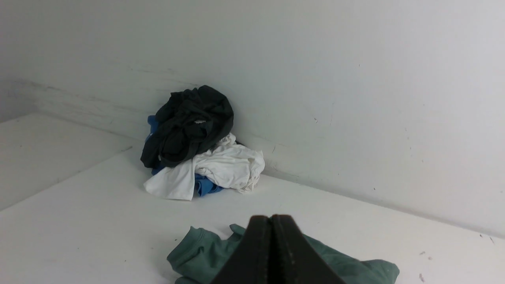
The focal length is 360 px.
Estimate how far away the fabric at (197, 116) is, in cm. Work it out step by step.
Physical span ≈ 25.6 cm
Opposite edges: (144, 145), (228, 101)
Span in pixels = sqrt((228 - 144)^2 + (145 - 101)^2) = 95 px
Distance = focal length * physical span / span in pixels = 360 * 25.6 / 95 = 97.0 cm
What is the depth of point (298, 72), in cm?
81.4
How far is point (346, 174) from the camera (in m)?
0.865
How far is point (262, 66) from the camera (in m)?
0.850
